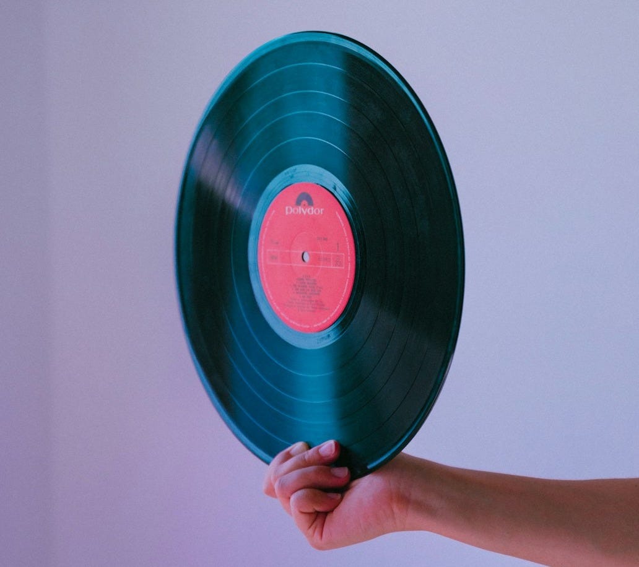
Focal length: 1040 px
The longest side of the black vinyl record at 319,252 is approximately 298 millimeters.
